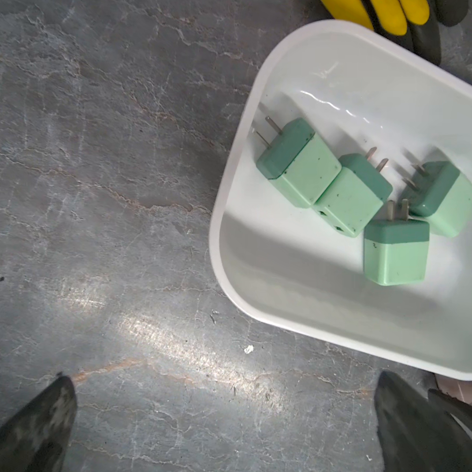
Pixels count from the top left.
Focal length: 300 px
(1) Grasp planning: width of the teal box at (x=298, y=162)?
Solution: 4.8 cm
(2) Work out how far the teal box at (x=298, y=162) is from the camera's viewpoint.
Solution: 20.2 cm
